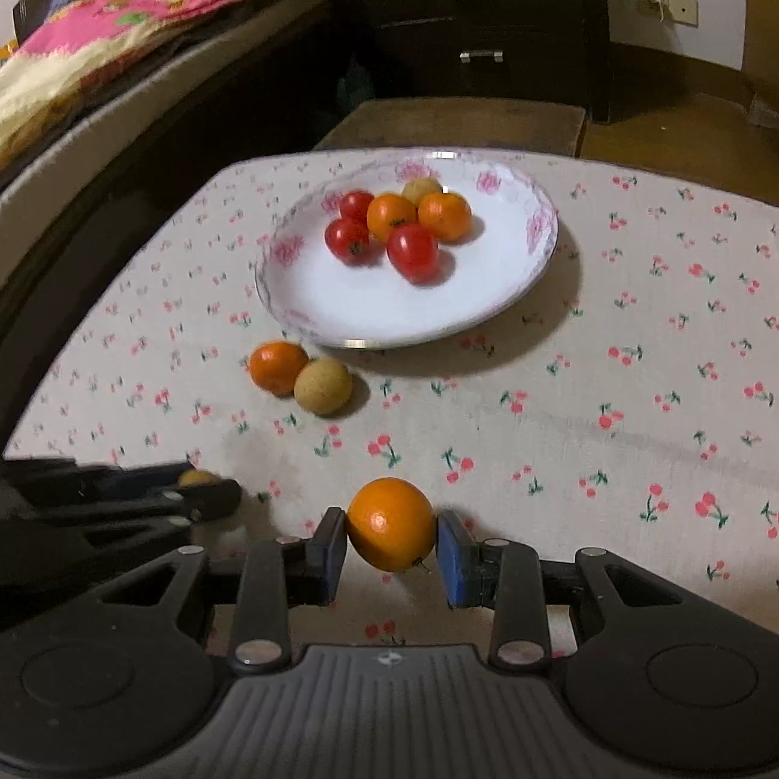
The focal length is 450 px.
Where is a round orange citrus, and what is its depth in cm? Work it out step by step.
Position in the image: (391, 523)
Opposite edges: (360, 490), (424, 559)
Size in the image = √((424 - 360)² + (559 - 490)²) = 94 px
Actual size ≈ 3.1 cm
Depth = focal length · actual size / size in the image = 450 · 3.1 / 94 = 14.8 cm
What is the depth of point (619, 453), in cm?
18.9
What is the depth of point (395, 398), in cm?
23.4
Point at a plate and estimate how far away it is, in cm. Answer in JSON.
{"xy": [373, 312], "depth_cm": 26.0}
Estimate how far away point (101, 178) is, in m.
0.37
